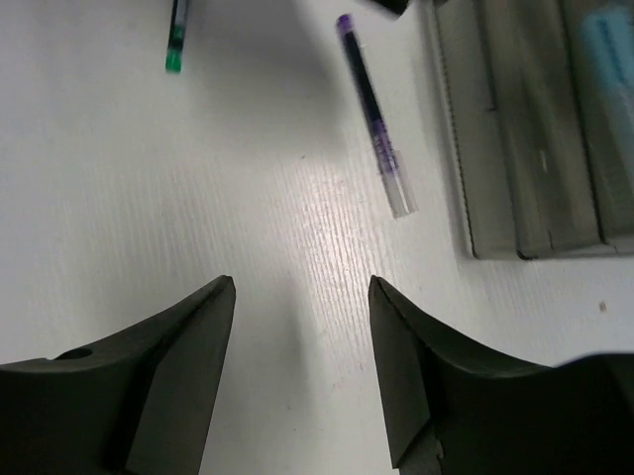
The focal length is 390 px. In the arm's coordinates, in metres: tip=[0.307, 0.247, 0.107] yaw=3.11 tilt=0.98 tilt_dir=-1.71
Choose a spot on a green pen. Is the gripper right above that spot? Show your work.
Green pen: at (179, 37)
Going straight down, the gripper lands at: (283, 282)
Offset right in the picture ≈ -0.069 m
Offset up in the picture ≈ 0.156 m
Picture right, in the arm's axes = (cos(yaw), sin(yaw)) = (cos(3.11), sin(3.11)) = (-1.000, 0.032)
Picture up, in the arm's axes = (-sin(yaw), cos(yaw)) = (-0.032, -1.000)
Move = offset right × picture right + offset up × picture up = -0.069 × (-1.000, 0.032) + 0.156 × (-0.032, -1.000) = (0.064, -0.158) m
New position = tip + move = (0.307, 0.247) + (0.064, -0.158) = (0.371, 0.089) m
Distance to move = √(0.064² + (-0.158)²) = 0.170 m
Lined up (within 0.02 m)? 0.170 ≥ 0.02, so no
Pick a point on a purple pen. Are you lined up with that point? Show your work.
Purple pen: at (399, 197)
Going straight down, the gripper lands at: (283, 282)
Offset right in the picture ≈ 0.077 m
Offset up in the picture ≈ 0.058 m
Picture right, in the arm's axes = (cos(yaw), sin(yaw)) = (cos(3.11), sin(3.11)) = (-1.000, 0.032)
Picture up, in the arm's axes = (-sin(yaw), cos(yaw)) = (-0.032, -1.000)
Move = offset right × picture right + offset up × picture up = 0.077 × (-1.000, 0.032) + 0.058 × (-0.032, -1.000) = (-0.079, -0.056) m
New position = tip + move = (0.307, 0.247) + (-0.079, -0.056) = (0.228, 0.191) m
Distance to move = √((-0.079)² + (-0.056)²) = 0.097 m
Lined up (within 0.02 m)? 0.097 ≥ 0.02, so no
